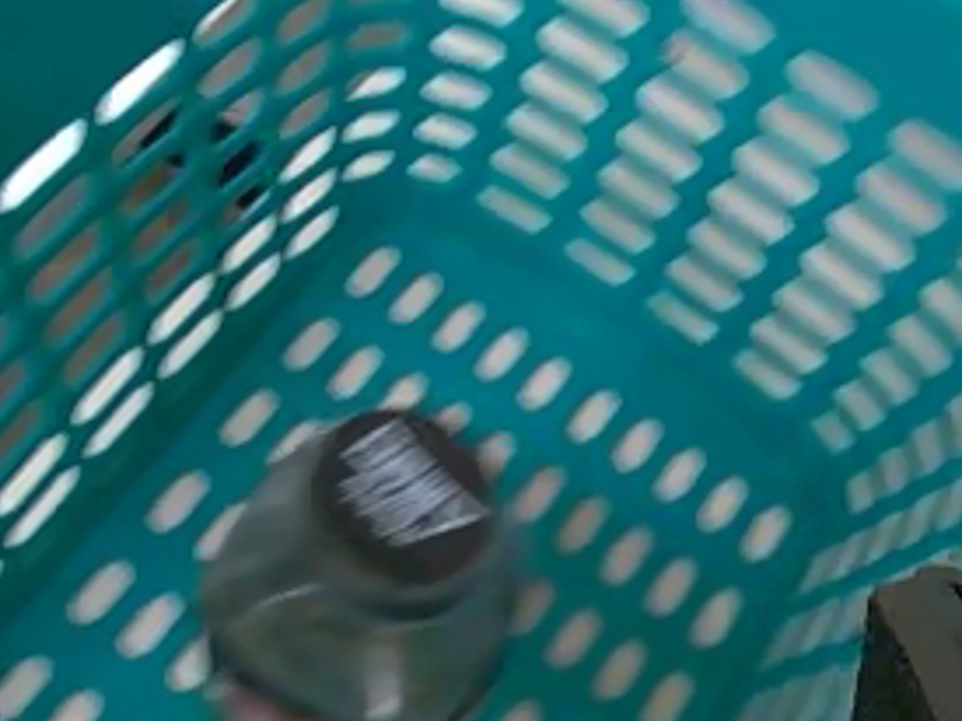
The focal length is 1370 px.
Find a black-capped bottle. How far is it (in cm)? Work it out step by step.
Position in the image: (358, 628)
Endpoints: (240, 515), (485, 684)
Size in the image = sqrt((485 - 240)**2 + (684 - 515)**2) = 298 px
True size ~ 6.4 cm
Distance = focal length * true size / size in the image = 1370 * 6.4 / 298 = 29.4 cm
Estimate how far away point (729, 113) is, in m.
0.398
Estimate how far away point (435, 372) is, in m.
0.467
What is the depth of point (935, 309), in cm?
39.9
